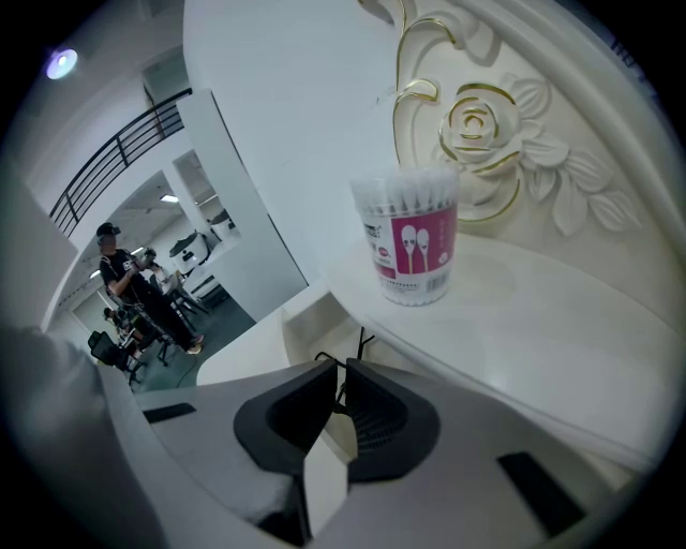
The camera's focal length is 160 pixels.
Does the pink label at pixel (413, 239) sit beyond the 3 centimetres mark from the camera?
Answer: Yes
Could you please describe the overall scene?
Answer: The view is a fisheye image from just behind a pair of dark gripper fingertips, with a labelled transparent tub standing on a white surface next to a panel decorated with a gold-trimmed rose. In the background on the left, a person in dark clothing stands in an indoor space with office chairs, and a balcony with a dark railing is visible above.
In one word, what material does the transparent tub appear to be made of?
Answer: Plastic
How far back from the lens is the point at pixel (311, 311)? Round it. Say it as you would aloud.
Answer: Sixteen centimetres
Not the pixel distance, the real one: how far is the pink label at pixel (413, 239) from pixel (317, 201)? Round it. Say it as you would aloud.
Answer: Thirty-seven centimetres
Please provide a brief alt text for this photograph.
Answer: A wide-angle gripper view shows a clear tub with a pink label on a white surface beside an ornate carved panel.
